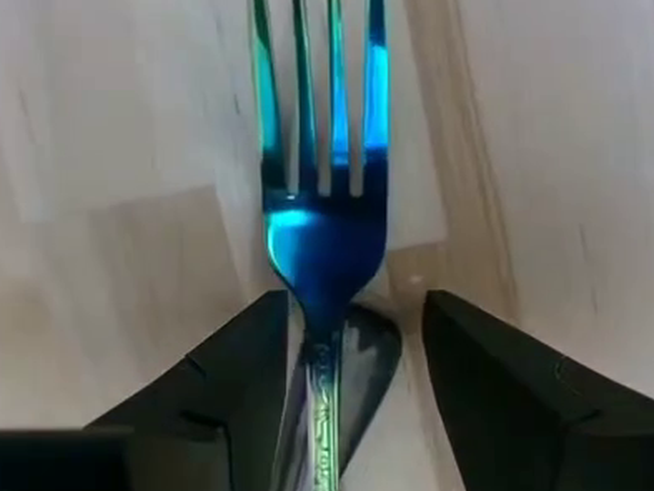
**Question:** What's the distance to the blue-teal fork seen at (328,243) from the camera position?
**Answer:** 104 millimetres.

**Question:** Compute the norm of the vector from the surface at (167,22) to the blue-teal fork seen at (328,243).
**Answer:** 53 millimetres.

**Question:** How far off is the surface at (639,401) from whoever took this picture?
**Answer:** 65 millimetres.

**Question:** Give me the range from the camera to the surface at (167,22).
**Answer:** 103 millimetres.

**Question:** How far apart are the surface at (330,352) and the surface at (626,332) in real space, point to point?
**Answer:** 59 millimetres.

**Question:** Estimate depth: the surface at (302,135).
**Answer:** 102 millimetres.

